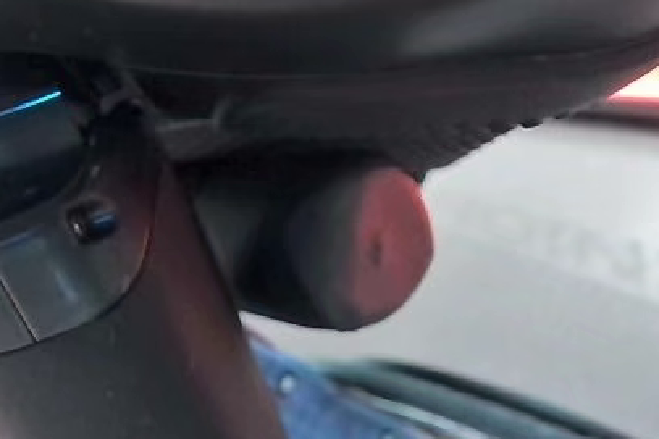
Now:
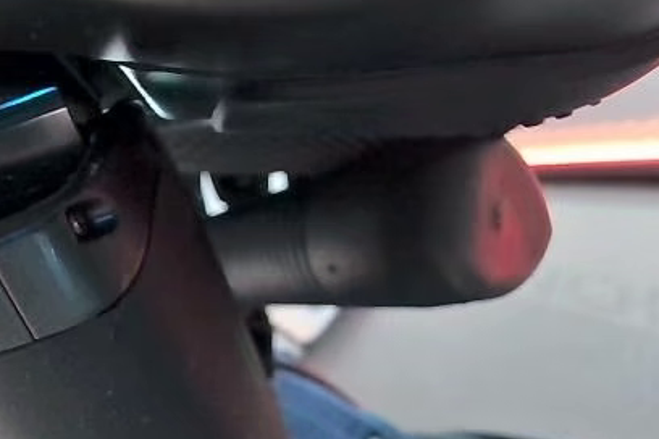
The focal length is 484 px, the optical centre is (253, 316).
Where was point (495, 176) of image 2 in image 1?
moved
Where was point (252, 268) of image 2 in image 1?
hidden
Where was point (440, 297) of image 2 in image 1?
moved
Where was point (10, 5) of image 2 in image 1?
on the gripper
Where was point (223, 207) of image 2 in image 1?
hidden
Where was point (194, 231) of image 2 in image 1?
on the gripper
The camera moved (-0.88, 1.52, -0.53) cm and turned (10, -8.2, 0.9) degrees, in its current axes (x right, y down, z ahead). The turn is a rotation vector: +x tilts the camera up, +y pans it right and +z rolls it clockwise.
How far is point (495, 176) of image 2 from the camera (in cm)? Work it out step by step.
Match in image 1: it moved, so can't triangulate
Depth by eye ≈ 11.3 cm
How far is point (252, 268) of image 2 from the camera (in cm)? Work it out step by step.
Match in image 1: hidden, so can't triangulate
Depth by eye ≈ 12.3 cm
